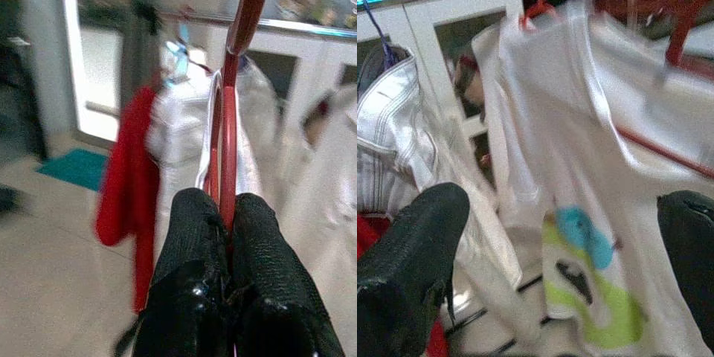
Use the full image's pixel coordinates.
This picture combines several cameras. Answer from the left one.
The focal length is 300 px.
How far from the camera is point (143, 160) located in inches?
20.12

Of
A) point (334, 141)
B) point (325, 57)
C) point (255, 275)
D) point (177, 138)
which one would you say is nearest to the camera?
point (255, 275)

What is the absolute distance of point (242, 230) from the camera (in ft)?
0.246

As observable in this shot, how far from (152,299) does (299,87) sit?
37.11 inches

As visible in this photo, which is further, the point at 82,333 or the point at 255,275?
the point at 82,333

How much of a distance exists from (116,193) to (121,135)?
99 millimetres

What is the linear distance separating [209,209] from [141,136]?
0.429m

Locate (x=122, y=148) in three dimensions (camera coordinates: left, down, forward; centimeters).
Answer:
(8.9, -4.8, 48.9)

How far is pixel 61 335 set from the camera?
2.921 feet

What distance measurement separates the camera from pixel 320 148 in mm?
606

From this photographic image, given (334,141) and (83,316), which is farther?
(83,316)

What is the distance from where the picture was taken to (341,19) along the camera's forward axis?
3.316ft

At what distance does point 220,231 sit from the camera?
0.074 meters

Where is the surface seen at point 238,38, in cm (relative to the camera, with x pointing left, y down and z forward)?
(-1.8, -4.2, 9.0)

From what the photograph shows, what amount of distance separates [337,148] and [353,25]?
1.526 feet

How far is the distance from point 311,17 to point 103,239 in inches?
40.43

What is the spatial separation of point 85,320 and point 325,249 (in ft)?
2.353

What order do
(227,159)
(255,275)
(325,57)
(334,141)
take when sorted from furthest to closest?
(325,57) → (334,141) → (227,159) → (255,275)

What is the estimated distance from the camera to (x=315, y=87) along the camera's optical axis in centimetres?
86.2

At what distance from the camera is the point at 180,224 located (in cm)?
7.6

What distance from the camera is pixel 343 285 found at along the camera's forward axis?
590 mm

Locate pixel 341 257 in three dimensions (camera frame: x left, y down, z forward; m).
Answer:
(-0.319, 0.156, 0.581)

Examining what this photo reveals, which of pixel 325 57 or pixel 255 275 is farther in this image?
pixel 325 57
